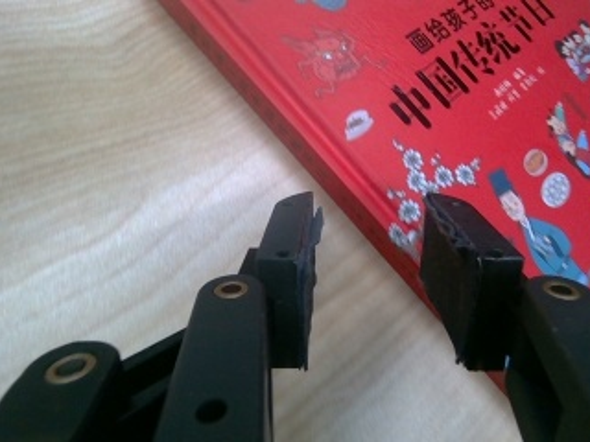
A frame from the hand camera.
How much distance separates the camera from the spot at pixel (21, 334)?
About 9.5 centimeters.
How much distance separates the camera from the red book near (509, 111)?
About 13.7 centimeters.
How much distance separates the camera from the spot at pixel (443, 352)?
About 11.9 centimeters.
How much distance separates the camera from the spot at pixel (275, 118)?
About 10.8 centimeters.
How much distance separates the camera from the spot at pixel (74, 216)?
About 10.6 centimeters.
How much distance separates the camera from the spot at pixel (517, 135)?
About 13.3 centimeters.
